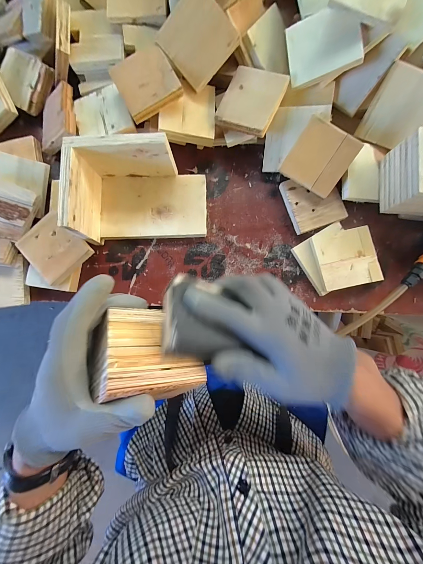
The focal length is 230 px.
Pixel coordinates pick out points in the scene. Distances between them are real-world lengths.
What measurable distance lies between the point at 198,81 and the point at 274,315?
36.9cm

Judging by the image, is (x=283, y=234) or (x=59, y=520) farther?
(x=283, y=234)

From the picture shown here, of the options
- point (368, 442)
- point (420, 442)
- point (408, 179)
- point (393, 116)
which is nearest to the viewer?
point (420, 442)

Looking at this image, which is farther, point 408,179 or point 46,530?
point 408,179

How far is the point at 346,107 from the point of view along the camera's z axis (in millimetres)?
343

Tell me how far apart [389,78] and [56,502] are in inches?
25.69

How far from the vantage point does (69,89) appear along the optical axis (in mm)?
371

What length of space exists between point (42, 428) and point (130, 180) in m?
0.35

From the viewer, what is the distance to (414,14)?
0.29 m

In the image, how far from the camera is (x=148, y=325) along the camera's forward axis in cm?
22.1

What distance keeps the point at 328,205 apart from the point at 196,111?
0.26 metres

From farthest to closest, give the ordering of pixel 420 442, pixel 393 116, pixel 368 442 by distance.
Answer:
1. pixel 393 116
2. pixel 368 442
3. pixel 420 442

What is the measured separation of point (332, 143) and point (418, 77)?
0.418 feet

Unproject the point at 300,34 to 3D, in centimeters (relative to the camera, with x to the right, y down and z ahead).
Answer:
(12.8, -35.6, 32.7)

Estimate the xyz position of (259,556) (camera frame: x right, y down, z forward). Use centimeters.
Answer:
(4.2, 24.3, 20.1)

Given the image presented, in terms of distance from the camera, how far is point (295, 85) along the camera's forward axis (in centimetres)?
33.8

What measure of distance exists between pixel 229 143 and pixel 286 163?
0.319 ft

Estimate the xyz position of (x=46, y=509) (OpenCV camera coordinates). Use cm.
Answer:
(-16.0, 22.2, 22.1)

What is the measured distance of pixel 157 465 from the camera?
34.8cm

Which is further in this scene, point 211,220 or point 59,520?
point 211,220

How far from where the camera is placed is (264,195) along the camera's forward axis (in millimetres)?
391

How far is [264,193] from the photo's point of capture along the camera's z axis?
39.1cm

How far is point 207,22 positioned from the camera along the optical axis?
0.32 metres
